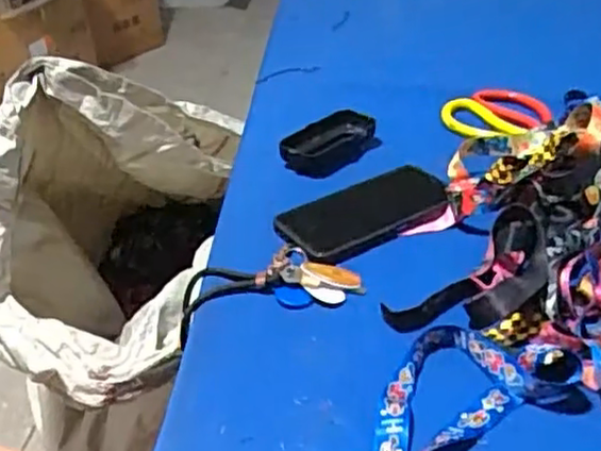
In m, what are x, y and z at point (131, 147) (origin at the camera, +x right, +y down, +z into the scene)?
(-0.242, -0.112, 0.980)

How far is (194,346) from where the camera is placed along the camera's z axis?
20.96 inches

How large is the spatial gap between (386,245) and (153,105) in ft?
1.632

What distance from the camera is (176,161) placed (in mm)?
1024

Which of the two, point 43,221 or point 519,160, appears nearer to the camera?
point 519,160

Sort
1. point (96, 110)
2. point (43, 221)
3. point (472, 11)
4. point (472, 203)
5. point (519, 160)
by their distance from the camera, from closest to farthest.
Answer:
point (472, 203), point (519, 160), point (96, 110), point (43, 221), point (472, 11)

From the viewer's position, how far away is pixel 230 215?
37.64 inches

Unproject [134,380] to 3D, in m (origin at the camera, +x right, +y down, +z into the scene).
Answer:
(-0.171, 0.156, 0.718)

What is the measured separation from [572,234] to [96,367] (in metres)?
0.472

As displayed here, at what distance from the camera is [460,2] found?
1365 mm

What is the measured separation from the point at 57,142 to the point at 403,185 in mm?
612

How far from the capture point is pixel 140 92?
0.964 meters

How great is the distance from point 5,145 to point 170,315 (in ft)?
1.059

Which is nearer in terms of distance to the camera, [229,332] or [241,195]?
[229,332]

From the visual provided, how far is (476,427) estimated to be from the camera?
45.6 centimetres

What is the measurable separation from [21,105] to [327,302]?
0.561 meters

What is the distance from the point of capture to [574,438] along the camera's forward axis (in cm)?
45.5

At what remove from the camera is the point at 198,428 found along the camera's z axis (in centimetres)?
46.3

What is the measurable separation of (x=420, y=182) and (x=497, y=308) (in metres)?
0.209

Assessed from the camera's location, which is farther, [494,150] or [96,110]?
[96,110]

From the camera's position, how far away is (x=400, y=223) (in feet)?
2.081

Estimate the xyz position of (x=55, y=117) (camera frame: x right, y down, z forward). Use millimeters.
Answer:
(-356, -157, 989)

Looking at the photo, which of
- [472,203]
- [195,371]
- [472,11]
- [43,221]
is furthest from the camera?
[472,11]
